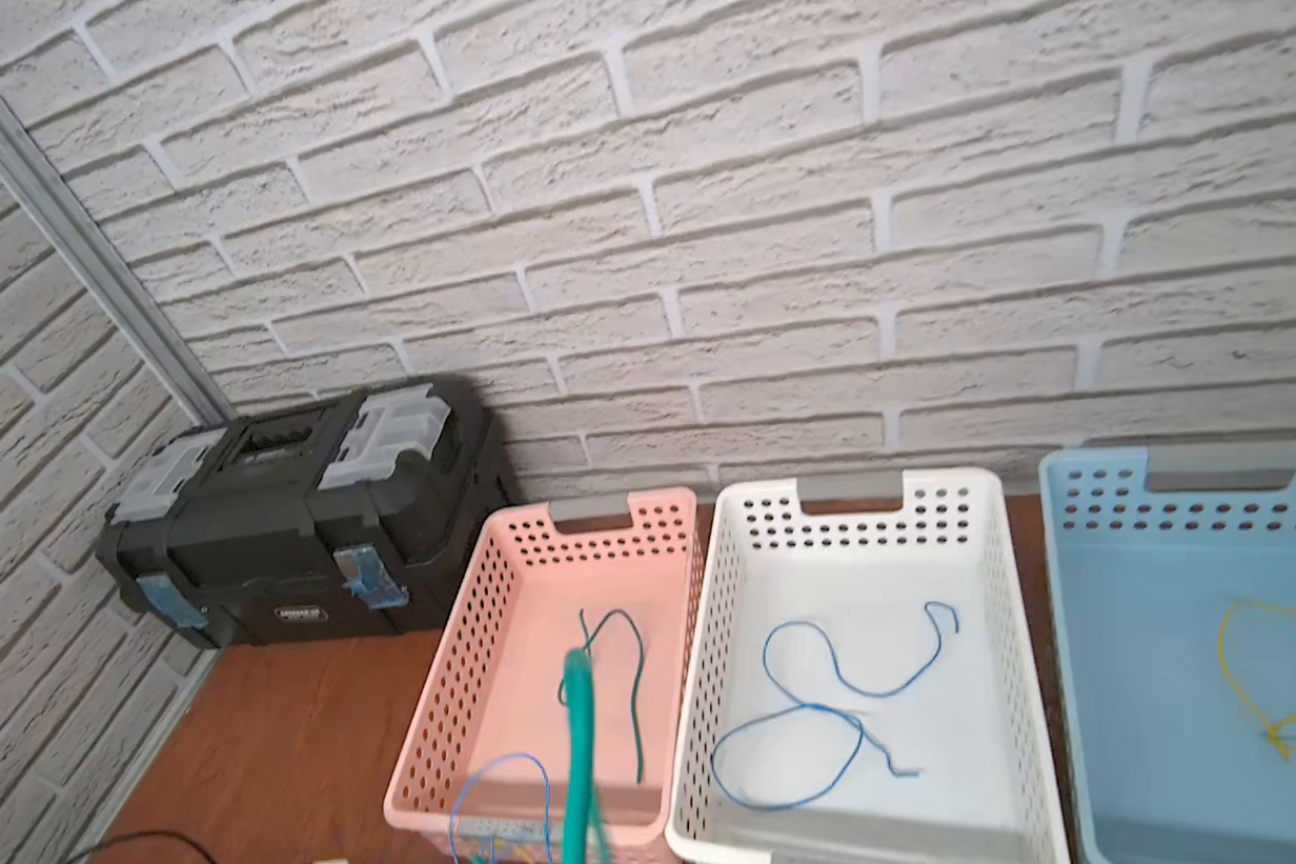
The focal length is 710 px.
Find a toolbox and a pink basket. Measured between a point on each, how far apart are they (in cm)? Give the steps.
Toolbox: at (294, 522), depth ≈ 63.7 cm
Pink basket: at (603, 554), depth ≈ 68.6 cm
Difference across the image ≈ 28.1 cm
Depth difference = 68.6 - 63.7 = 4.9 cm
Straight-line distance = √(difference across the image² + depth difference²) = √(28.1² + 4.9²) = 28.5 cm
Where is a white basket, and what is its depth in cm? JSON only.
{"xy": [946, 847], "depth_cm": 44.6}
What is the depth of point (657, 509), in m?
0.640
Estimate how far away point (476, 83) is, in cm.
54.8
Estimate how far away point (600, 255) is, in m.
0.615
